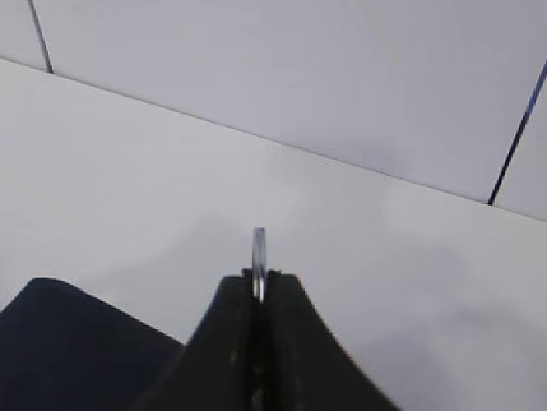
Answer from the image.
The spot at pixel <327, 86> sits 46.6 centimeters from the camera.
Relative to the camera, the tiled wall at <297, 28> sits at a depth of 44.0 centimeters.
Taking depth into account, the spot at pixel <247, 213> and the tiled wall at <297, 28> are 14.1 centimeters apart.
